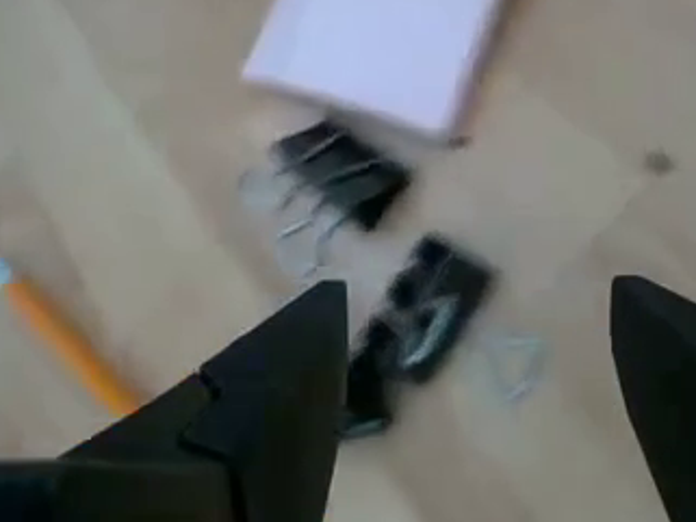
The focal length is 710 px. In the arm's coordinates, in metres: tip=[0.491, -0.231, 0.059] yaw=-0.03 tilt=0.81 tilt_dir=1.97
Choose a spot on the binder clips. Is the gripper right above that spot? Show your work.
Binder clips: at (430, 302)
Where the gripper would land: (557, 346)
Offset right in the picture ≈ -0.028 m
Offset up in the picture ≈ 0.012 m
Picture right, in the arm's axes = (cos(yaw), sin(yaw)) = (cos(-0.03), sin(-0.03)) = (1.000, -0.030)
Picture up, in the arm's axes = (-sin(yaw), cos(yaw)) = (0.030, 1.000)
Move = offset right · picture right + offset up · picture up = -0.028 · (1.000, -0.030) + 0.012 · (0.030, 1.000) = (-0.028, 0.013) m
New position = tip + move = (0.491, -0.231) + (-0.028, 0.013) = (0.463, -0.218) m
Length of the move = √((-0.028)² + 0.013²) = 0.031 m
Lined up (within 0.02 m)? 0.031 ≥ 0.02, so no
